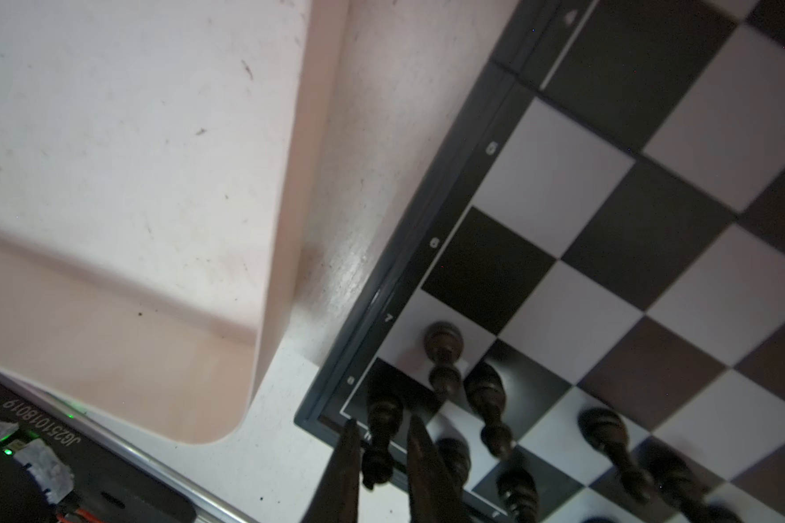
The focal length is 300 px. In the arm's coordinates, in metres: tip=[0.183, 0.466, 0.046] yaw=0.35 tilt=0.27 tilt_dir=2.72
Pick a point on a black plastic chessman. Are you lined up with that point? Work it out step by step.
Black plastic chessman: pixel (600, 424)
Going straight down, the gripper lands at: (377, 434)
Error right in the picture ≈ 0.066 m
Error up in the picture ≈ 0.008 m
Picture right, in the arm's axes = (cos(yaw), sin(yaw)) = (cos(0.35), sin(0.35)) = (0.939, 0.343)
Picture up, in the arm's axes = (-sin(yaw), cos(yaw)) = (-0.343, 0.939)
Move = error right × picture right + error up × picture up = 0.066 × (0.939, 0.343) + 0.008 × (-0.343, 0.939) = (0.059, 0.030) m
Target = tip + move = (0.183, 0.466) + (0.059, 0.030) = (0.242, 0.496) m
Length of the move = √(0.059² + 0.030²) = 0.066 m
Lined up (within 0.02 m)? 0.066 ≥ 0.02, so no
